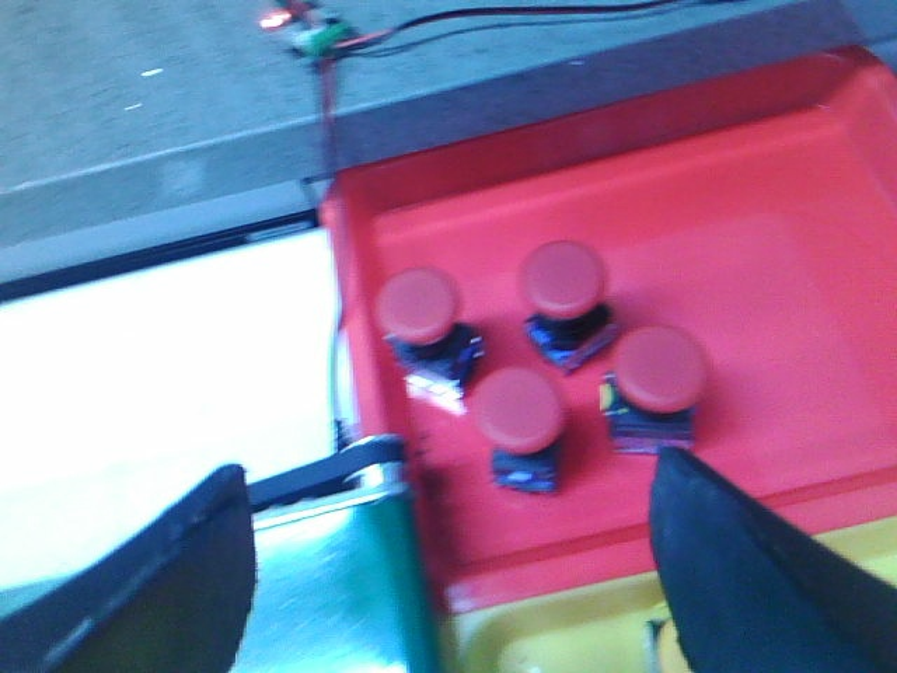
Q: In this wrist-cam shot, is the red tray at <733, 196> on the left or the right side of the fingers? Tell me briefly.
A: Hmm, right.
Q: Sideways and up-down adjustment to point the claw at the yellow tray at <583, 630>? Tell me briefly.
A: You'd go 5.7 centimetres right and 16.5 centimetres down.
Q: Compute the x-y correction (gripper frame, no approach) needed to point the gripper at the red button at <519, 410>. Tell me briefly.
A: Shift 2.6 centimetres right and 6.0 centimetres down.
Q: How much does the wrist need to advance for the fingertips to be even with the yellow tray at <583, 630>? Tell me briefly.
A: Roughly 14.2 centimetres.
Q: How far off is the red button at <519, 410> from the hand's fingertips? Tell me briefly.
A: Around 16.3 centimetres to the red button at <519, 410>.
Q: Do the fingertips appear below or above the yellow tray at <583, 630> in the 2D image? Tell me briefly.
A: The fingertips appear above the yellow tray at <583, 630> in the 2D image.
